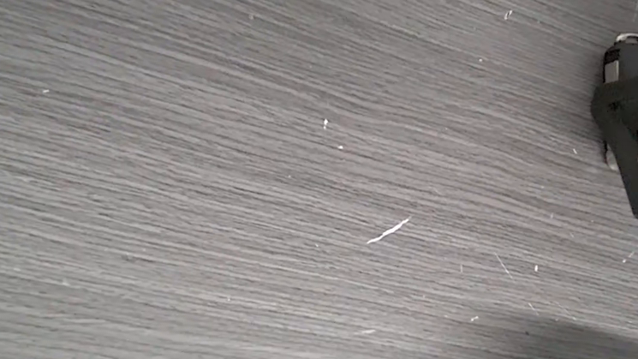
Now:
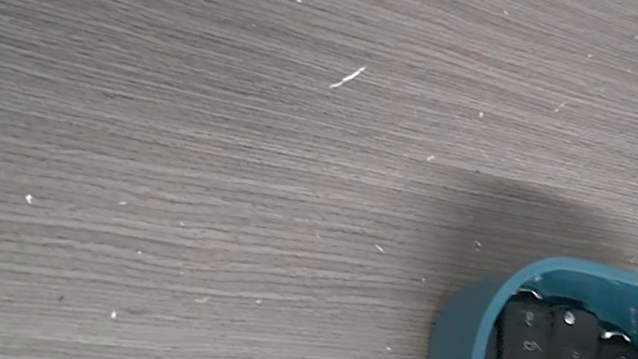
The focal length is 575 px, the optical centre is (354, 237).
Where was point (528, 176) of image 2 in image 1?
[585, 337]
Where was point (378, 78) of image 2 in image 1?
[423, 230]
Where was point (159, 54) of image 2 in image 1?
[184, 212]
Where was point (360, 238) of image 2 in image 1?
out of view
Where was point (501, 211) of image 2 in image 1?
out of view
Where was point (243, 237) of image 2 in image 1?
out of view
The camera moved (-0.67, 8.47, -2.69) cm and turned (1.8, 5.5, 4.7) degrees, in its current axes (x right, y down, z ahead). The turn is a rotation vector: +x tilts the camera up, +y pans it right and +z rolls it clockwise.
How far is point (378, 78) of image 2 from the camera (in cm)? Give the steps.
Match in image 1: (423, 230)
Lens distortion: small, but non-square pixels can throw off triangulation
Estimated depth: about 31.1 cm
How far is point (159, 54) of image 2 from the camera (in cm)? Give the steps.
Match in image 1: (184, 212)
Lens distortion: small, but non-square pixels can throw off triangulation
Estimated depth: about 26.9 cm
